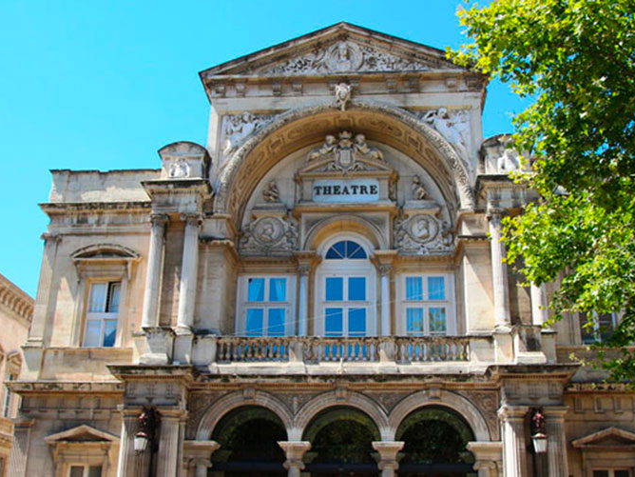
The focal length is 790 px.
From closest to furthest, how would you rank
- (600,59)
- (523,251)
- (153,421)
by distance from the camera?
1. (600,59)
2. (523,251)
3. (153,421)

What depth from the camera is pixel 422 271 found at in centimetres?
2299

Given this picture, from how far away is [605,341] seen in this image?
2036cm

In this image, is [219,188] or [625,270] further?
[219,188]

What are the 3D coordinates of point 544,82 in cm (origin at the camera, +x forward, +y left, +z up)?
(1431, -413, 284)

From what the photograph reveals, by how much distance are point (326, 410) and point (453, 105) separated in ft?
31.5

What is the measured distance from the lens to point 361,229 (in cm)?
2352

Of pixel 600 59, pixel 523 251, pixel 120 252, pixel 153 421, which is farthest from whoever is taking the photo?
pixel 120 252

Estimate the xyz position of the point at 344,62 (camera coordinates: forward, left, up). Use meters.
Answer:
(23.68, -0.81, 5.28)

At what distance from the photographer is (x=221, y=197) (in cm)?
2224

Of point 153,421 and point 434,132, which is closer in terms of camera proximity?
point 153,421

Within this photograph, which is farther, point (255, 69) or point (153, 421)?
point (255, 69)

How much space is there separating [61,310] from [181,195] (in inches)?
186

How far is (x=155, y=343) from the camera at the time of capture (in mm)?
19931

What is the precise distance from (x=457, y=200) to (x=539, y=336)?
506 cm

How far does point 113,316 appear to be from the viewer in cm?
2230

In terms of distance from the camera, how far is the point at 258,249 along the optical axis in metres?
23.5

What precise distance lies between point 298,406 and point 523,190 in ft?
26.6

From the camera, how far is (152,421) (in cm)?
1902

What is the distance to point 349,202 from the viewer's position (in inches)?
927

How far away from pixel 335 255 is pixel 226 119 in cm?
518

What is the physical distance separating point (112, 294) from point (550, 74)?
45.5ft

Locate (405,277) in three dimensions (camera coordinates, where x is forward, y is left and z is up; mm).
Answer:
(23030, -2569, -1138)
